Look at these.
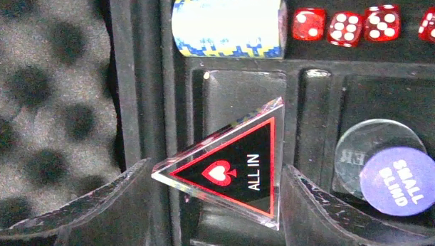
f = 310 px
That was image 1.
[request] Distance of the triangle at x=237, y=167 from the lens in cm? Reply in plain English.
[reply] I'd say 14.1 centimeters.
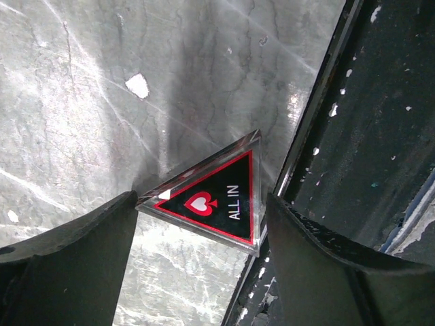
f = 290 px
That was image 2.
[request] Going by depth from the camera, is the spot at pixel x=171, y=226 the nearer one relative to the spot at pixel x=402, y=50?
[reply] No
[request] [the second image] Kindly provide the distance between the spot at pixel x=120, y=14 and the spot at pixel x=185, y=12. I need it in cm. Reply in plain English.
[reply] About 2.5 centimeters.
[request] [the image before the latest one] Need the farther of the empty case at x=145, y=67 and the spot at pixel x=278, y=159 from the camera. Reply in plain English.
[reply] The empty case at x=145, y=67 is further away.
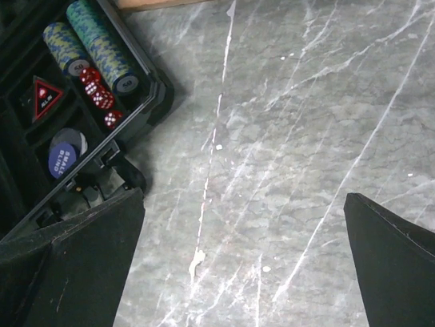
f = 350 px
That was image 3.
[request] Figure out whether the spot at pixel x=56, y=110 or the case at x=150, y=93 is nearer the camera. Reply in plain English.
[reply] I'd say the case at x=150, y=93.
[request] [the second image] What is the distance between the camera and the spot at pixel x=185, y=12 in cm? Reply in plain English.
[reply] About 11.1 centimeters from the camera.
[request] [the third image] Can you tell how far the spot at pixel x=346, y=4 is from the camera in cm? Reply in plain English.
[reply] Looks like 34.9 centimeters.
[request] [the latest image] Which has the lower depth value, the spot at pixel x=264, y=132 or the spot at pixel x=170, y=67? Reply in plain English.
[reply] The spot at pixel x=264, y=132, by the look of it.
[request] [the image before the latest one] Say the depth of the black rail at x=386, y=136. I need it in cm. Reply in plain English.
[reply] 13.4 centimeters from the camera.
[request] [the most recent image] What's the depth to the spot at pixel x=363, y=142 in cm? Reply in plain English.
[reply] I'd say 33.1 centimeters.
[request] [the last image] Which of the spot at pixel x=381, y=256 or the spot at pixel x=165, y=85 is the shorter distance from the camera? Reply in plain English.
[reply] The spot at pixel x=381, y=256 is closer.
